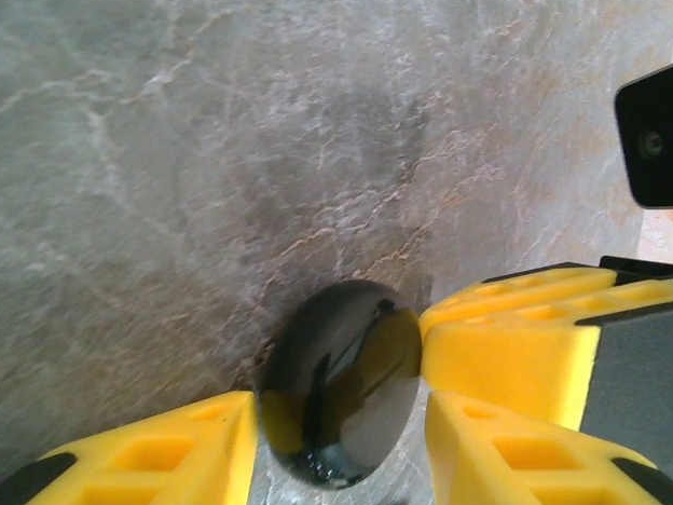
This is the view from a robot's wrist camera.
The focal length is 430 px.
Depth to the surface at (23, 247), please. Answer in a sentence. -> In camera coordinates, the surface at (23, 247) has a depth of 0.061 m.
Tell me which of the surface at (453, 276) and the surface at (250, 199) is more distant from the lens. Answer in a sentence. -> Of the pair the surface at (453, 276) and the surface at (250, 199), the one farther out is the surface at (453, 276).
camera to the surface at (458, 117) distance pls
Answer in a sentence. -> Looking through the camera, the surface at (458, 117) is about 0.142 m away.
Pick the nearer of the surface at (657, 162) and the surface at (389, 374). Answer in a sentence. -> Between the surface at (657, 162) and the surface at (389, 374), the one closer to the camera is the surface at (389, 374).
